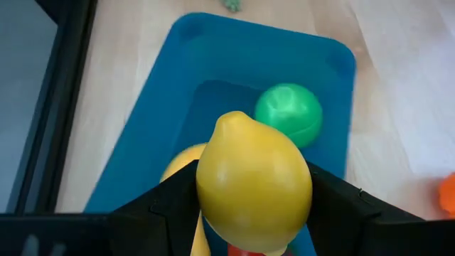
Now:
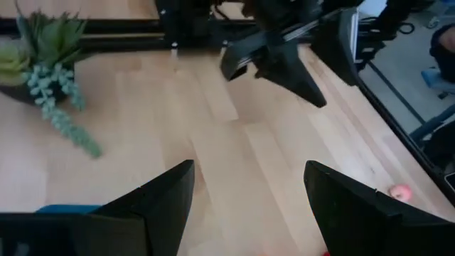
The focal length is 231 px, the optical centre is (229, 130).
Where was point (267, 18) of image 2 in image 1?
out of view
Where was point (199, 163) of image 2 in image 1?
[364, 37]
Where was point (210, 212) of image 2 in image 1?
[381, 97]
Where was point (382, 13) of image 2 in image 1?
out of view
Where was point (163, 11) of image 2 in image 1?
out of view
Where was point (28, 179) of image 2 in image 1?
[167, 26]
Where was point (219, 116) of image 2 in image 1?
out of view
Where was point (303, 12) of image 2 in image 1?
out of view
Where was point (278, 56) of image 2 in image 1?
out of view
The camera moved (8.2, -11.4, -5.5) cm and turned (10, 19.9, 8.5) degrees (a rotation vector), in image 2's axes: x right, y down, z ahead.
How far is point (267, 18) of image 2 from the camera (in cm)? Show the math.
Same point in image 1: out of view, so can't triangulate
Depth ≈ 23.6 cm
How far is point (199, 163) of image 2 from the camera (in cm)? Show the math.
Same point in image 1: (364, 37)
Lens distortion: small
Without the rotation = (364, 37) rotated by (-10, -19.9, -8.5) degrees = (258, 79)
Disparity in y = 79 - 163 = -84 px
Pixels from centre = 79 - 130 = -51 px
Depth = (focal length · move down - pixels from centre · move ahead) / disparity = (231 · (-11.4) - (-51) · (-5.5)) / (-84) = (-2633.4 - 280.5) / (-84) = -2913.9 / (-84) = 34.7 cm
